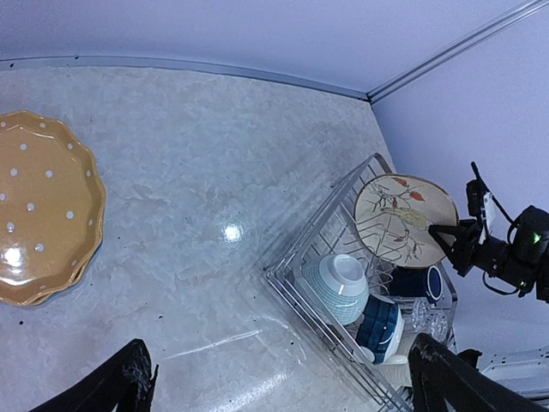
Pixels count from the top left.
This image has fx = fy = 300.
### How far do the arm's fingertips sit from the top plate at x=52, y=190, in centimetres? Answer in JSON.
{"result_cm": 28.7}

